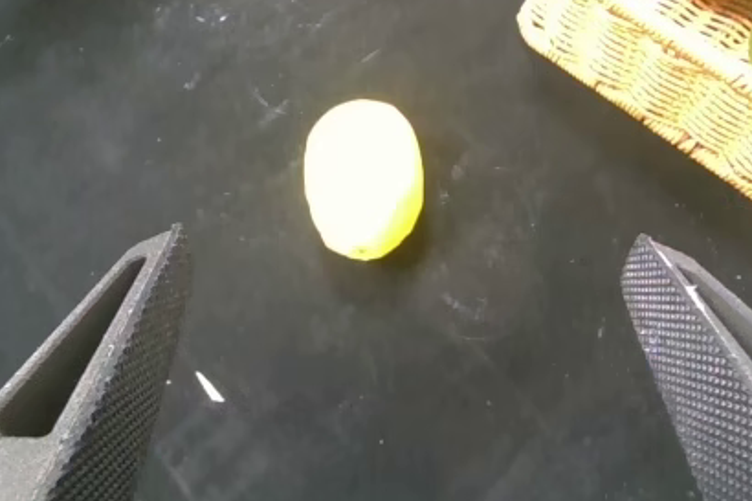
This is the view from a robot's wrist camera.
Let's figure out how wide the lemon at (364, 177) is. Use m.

0.061 m

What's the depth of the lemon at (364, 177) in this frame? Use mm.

290 mm

